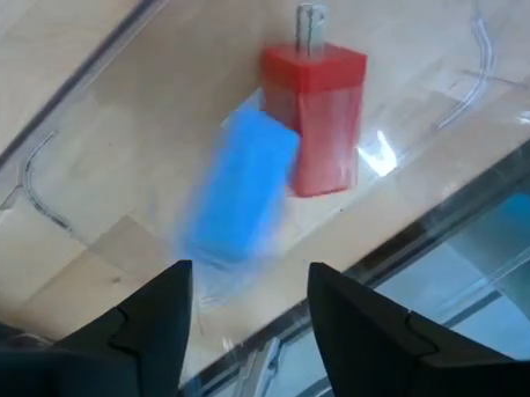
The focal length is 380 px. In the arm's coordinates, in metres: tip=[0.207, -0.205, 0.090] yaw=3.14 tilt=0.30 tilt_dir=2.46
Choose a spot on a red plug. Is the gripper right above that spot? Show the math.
Red plug: pixel (311, 70)
Where the gripper would land: (189, 154)
Gap right in the image ≈ 0.041 m
Gap up in the image ≈ 0.047 m
Image right, in the arm's axes = (cos(yaw), sin(yaw)) = (cos(3.14), sin(3.14)) = (-1.000, 0.002)
Image up, in the arm's axes = (-sin(yaw), cos(yaw)) = (-0.002, -1.000)
Move = gap right · image right + gap up · image up = 0.041 · (-1.000, 0.002) + 0.047 · (-0.002, -1.000) = (-0.041, -0.047) m
New position = tip + move = (0.207, -0.205) + (-0.041, -0.047) = (0.166, -0.252) m
Distance to move = √((-0.041)² + (-0.047)²) = 0.062 m
Lined up (within 0.02 m)? 0.062 ≥ 0.02, so no
